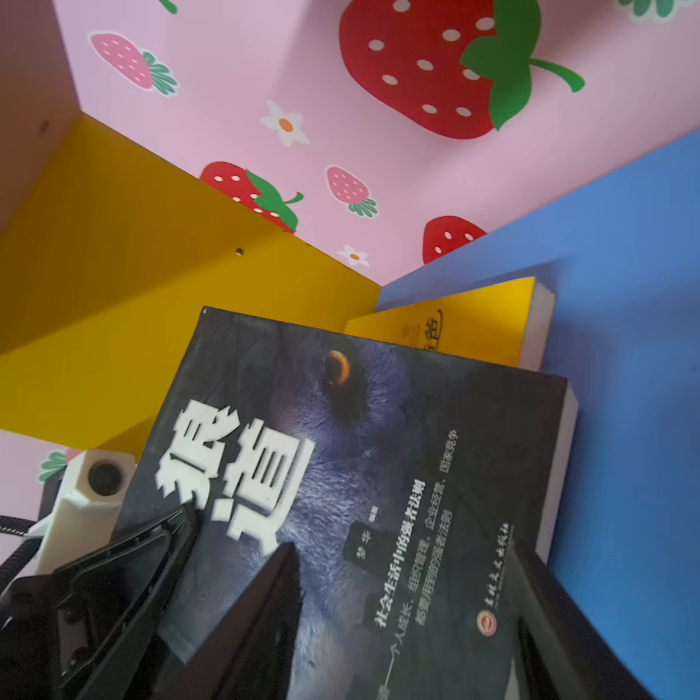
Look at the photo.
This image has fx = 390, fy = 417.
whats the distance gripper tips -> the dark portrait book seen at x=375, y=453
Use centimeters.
about 6.5 centimeters
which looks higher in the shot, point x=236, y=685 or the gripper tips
the gripper tips
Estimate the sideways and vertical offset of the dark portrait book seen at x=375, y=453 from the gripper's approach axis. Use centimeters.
left by 0.9 centimeters and down by 2.1 centimeters
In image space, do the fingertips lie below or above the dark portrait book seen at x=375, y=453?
below
